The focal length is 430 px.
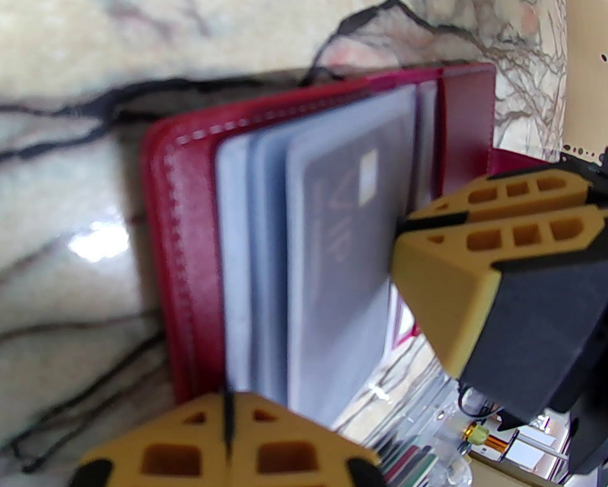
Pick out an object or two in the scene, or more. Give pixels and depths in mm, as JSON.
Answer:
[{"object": "grey card", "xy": [342, 241], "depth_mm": 95}]

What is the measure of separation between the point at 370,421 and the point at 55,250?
0.178 metres

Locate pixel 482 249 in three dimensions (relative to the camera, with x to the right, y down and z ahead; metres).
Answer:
(0.047, 0.003, 0.103)

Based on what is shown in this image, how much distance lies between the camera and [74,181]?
0.181ft

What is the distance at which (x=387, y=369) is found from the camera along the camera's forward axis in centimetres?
17.9

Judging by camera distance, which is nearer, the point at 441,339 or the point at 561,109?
the point at 441,339

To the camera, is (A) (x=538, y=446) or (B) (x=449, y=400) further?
(A) (x=538, y=446)

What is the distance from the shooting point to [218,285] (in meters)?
0.077

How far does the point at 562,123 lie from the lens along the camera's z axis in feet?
1.562

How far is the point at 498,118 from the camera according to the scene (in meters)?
0.200

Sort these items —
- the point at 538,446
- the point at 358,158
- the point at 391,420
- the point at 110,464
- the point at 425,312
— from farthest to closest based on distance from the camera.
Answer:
the point at 538,446
the point at 391,420
the point at 425,312
the point at 358,158
the point at 110,464

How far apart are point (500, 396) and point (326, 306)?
59 millimetres

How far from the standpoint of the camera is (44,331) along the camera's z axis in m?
0.059

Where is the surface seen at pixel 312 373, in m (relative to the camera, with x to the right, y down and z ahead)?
(0.003, 0.033, 0.104)

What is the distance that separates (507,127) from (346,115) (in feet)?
0.591

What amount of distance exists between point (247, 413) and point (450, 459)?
20.5 cm

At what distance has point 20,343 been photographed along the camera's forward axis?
0.056 metres

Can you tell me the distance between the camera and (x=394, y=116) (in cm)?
10.2
